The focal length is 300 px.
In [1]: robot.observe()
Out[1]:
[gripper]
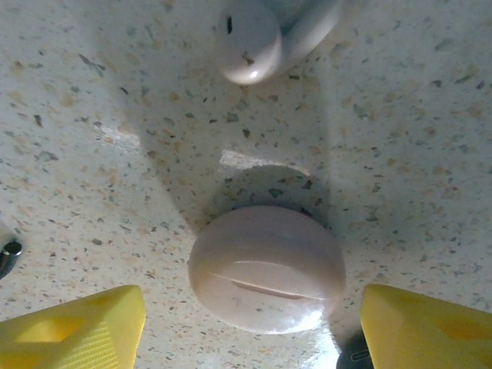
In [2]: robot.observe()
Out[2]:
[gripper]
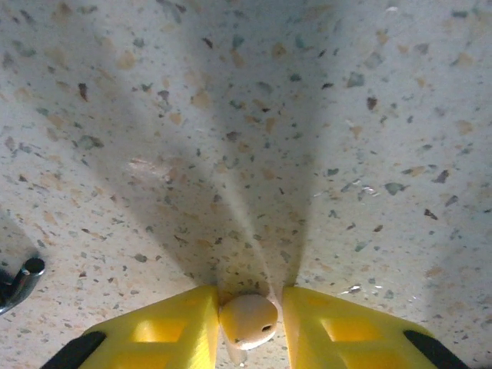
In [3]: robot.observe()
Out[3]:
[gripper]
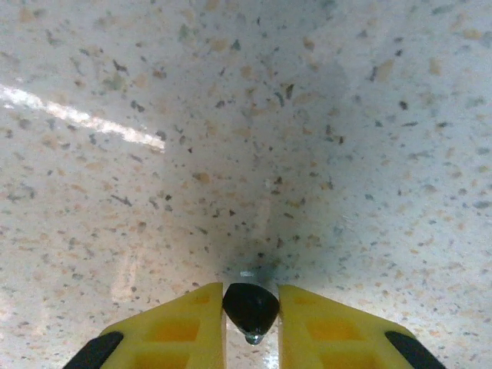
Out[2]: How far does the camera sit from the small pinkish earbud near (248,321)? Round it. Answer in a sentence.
The estimated depth of the small pinkish earbud near (248,321) from the camera is 3 inches.

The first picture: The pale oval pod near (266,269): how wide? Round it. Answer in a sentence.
A gripper closing on the pale oval pod near (266,269) needs an opening of about 2 inches.

